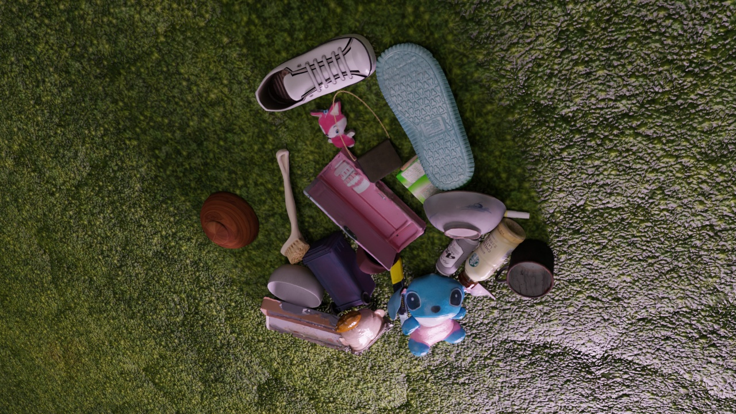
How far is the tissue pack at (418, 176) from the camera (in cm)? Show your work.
Endpoints: (405, 163), (428, 197)
Physical size ≈ 7.9 cm
Apparent size = √((428 - 405)² + (197 - 163)²) = 41 px
Focal length ≈ 530 px
Distance from the camera = focal length · physical size / apparent size = 530 · 7.9 / 41 = 102.1 cm
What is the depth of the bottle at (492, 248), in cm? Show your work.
Endpoints: (519, 224), (463, 285)
Physical size ≈ 16.1 cm
Apparent size = √((519 - 463)² + (285 - 224)²) = 83 px
Distance from the camera = focal length · physical size / apparent size = 530 · 16.1 / 83 = 102.8 cm
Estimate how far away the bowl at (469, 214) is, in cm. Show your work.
Endpoints: (423, 206), (506, 210)
Physical size ≈ 15.3 cm
Apparent size = √((506 - 423)² + (210 - 206)²) = 83 px
Distance from the camera = focal length · physical size / apparent size = 530 · 15.3 / 83 = 97.7 cm
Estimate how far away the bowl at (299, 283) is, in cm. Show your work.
Endpoints: (270, 276), (323, 292)
Physical size ≈ 13.1 cm
Apparent size = √((323 - 270)² + (292 - 276)²) = 55 px
Distance from the camera = focal length · physical size / apparent size = 530 · 13.1 / 55 = 126.2 cm
